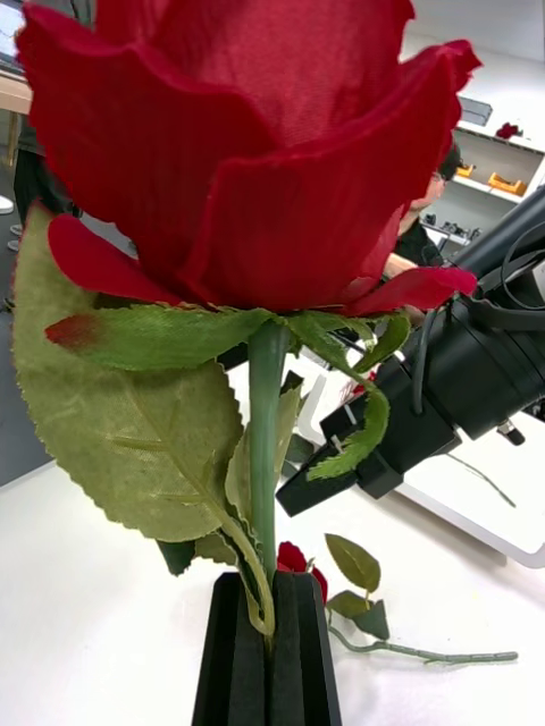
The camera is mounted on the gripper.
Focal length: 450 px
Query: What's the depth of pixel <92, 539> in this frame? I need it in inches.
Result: 16.5 inches.
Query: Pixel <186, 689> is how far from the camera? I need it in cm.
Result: 33.4 centimetres.
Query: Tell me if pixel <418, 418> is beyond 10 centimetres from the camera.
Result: Yes.
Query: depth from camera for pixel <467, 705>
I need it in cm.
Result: 39.3 centimetres.
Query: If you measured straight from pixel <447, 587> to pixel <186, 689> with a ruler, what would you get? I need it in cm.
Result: 32.1 centimetres.
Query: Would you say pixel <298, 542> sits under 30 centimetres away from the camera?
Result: No.
